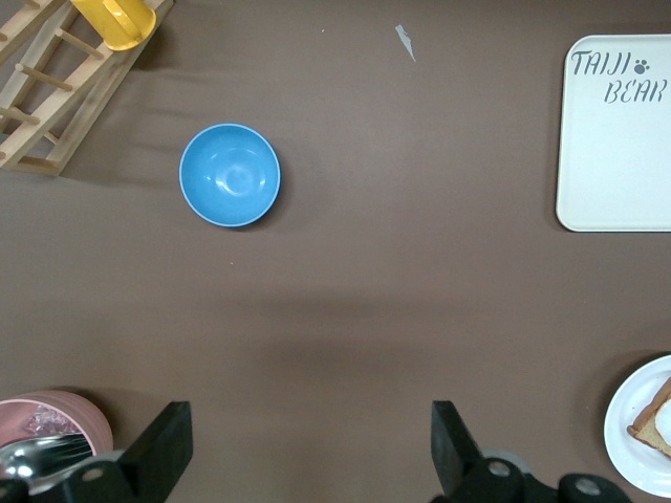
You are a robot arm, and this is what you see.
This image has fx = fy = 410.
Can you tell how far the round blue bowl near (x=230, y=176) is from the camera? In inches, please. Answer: 22.6 in
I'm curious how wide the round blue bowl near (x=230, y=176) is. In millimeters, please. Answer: 133 mm
